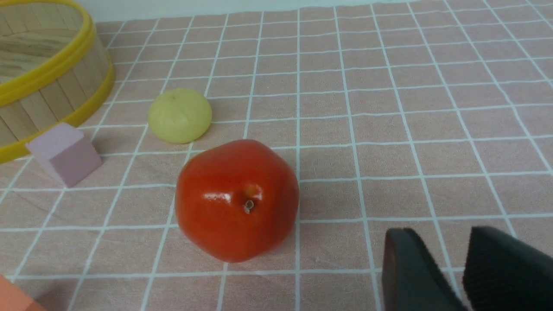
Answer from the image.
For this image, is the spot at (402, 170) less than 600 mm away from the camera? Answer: yes
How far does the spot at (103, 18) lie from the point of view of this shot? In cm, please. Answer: Estimated at 56.4 cm.
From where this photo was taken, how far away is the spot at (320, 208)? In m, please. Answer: 0.295 m.
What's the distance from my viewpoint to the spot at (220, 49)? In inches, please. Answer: Around 18.8 in.
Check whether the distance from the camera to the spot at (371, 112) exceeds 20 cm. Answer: yes
